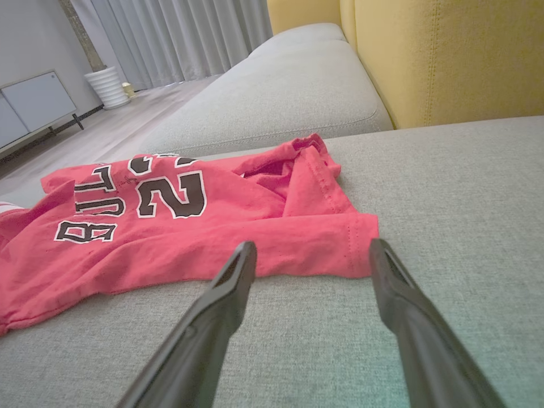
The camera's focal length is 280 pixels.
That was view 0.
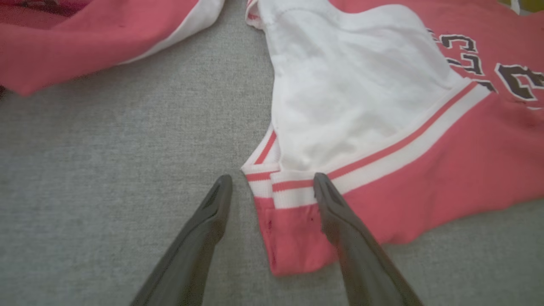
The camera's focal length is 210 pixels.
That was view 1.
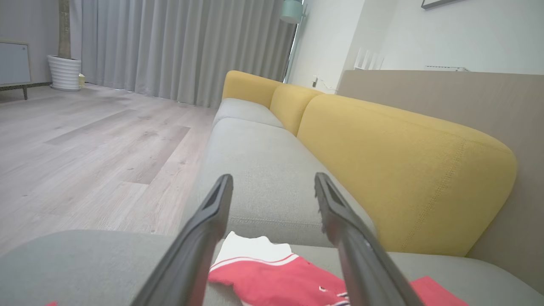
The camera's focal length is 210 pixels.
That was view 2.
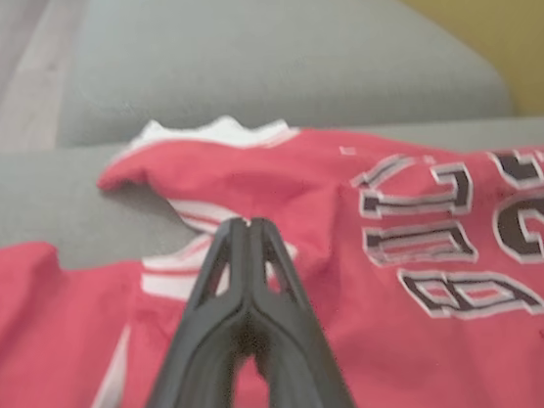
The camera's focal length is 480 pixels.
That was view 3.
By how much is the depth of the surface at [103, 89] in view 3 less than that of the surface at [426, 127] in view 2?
11.4 centimetres

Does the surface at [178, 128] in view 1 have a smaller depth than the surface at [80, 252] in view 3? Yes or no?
Yes

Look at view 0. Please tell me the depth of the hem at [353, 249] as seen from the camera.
About 15.5 centimetres

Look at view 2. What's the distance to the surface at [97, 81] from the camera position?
About 302.2 centimetres

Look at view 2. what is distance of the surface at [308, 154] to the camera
About 107.9 centimetres

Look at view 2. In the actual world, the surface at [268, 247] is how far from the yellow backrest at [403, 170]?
About 49.0 centimetres

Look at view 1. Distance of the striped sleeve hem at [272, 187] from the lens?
About 9.8 centimetres

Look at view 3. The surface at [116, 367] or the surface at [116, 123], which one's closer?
The surface at [116, 367]

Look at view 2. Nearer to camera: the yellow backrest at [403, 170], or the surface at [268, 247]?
The surface at [268, 247]

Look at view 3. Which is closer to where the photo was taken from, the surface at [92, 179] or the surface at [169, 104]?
The surface at [92, 179]

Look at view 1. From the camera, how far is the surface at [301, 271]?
About 8.8 centimetres

